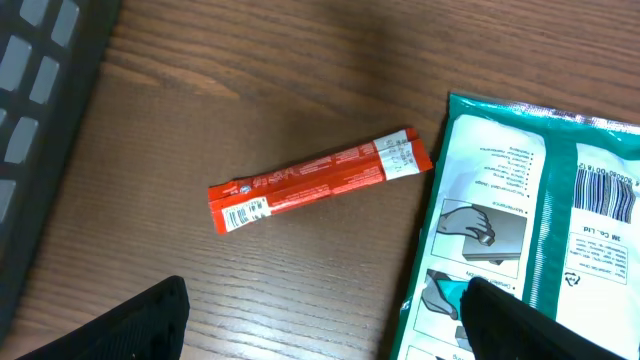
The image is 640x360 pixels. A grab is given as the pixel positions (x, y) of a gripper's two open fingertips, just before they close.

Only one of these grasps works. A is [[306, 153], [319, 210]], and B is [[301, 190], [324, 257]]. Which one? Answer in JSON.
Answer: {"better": "A", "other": "finger_hits_object"}

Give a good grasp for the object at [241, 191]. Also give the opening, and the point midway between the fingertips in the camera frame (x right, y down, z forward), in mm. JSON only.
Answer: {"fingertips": [[310, 146], [331, 213]], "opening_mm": 50, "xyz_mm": [-1, -1, 234]}

